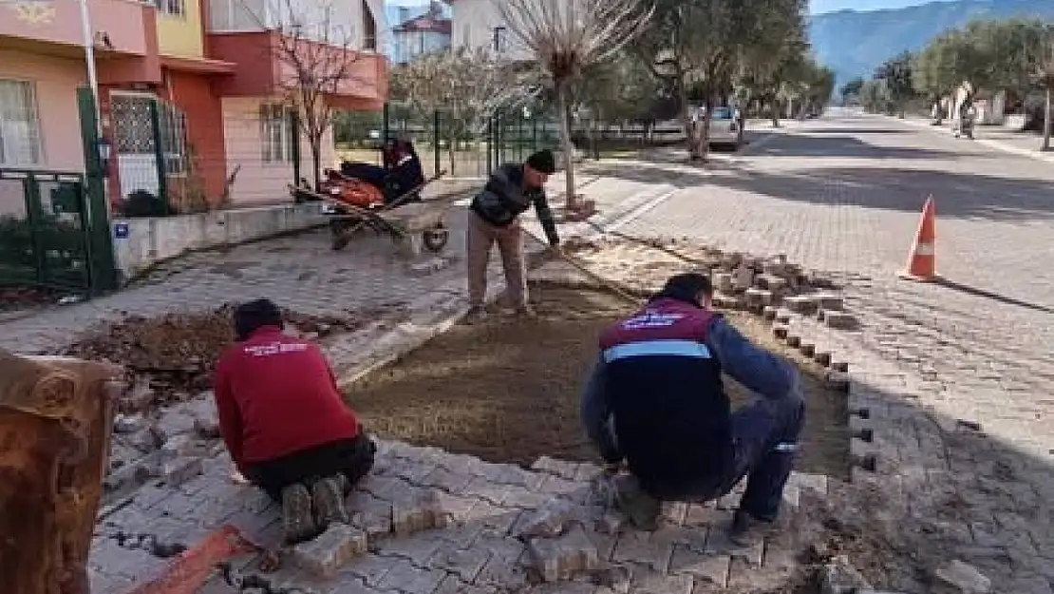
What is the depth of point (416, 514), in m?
3.502
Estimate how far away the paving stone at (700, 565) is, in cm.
321.9
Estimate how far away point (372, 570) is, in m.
3.242
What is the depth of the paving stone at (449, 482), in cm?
393.8
